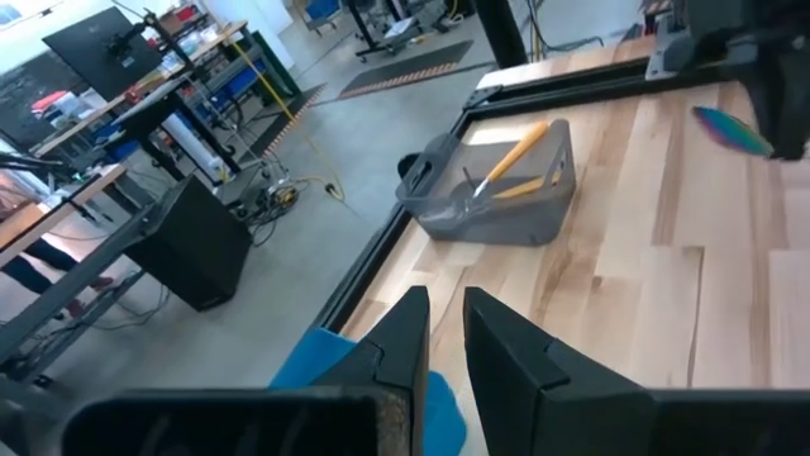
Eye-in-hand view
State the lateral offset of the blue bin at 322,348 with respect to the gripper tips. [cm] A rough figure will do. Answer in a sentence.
My estimate is 10 centimetres to the left.
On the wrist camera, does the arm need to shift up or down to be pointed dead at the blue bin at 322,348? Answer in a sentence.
Go down to aim at the blue bin at 322,348.
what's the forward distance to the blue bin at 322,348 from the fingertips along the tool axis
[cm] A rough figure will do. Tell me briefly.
Approx. 26 centimetres.
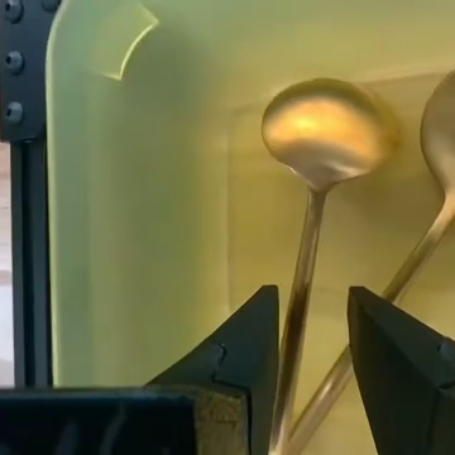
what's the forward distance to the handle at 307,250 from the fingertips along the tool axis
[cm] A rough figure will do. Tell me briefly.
Approx. 3 centimetres.
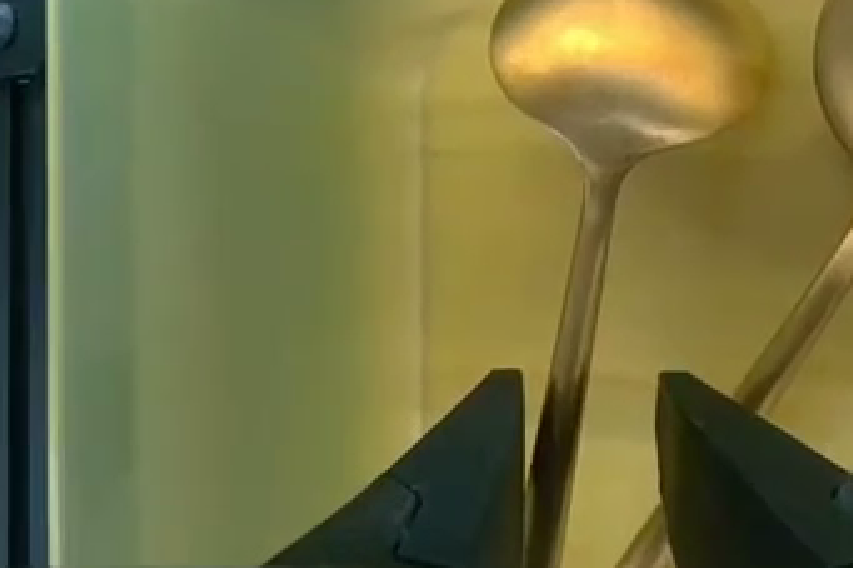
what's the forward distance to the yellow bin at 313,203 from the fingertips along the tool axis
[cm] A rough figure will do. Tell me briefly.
Approx. 3 centimetres.
